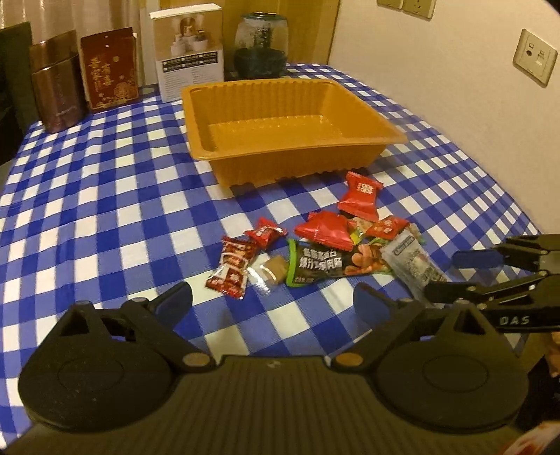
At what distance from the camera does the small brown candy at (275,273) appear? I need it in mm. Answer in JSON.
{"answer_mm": 226}
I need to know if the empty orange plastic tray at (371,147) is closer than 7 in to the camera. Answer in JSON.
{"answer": false}
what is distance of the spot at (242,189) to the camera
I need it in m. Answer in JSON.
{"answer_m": 0.31}
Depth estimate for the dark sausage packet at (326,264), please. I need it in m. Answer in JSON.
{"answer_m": 0.23}
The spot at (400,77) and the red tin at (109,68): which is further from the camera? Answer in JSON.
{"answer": "spot at (400,77)"}
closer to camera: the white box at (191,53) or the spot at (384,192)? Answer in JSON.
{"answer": "spot at (384,192)"}
